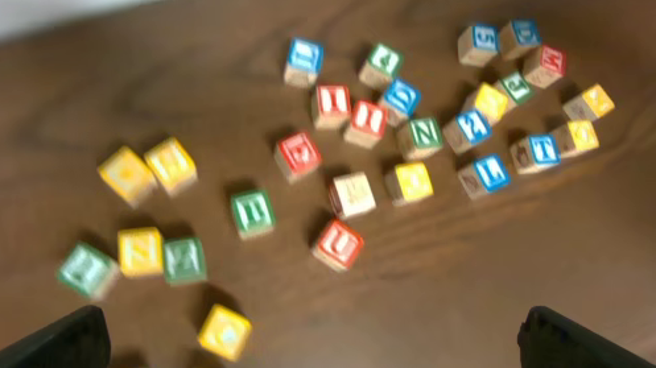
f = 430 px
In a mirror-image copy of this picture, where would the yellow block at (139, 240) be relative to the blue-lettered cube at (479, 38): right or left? right
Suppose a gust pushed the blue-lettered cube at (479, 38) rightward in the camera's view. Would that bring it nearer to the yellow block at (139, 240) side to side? no
